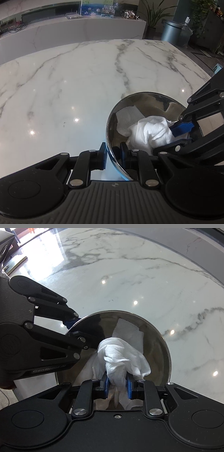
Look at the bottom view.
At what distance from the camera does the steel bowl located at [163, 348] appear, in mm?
roughly 137 mm
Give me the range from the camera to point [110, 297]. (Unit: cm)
roughly 25.6 cm
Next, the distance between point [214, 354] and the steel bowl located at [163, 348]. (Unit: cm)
roughly 16.1 cm
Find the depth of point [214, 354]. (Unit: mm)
roughly 200 mm
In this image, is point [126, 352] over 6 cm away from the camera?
yep
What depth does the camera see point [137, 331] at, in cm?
roughly 14.9 cm
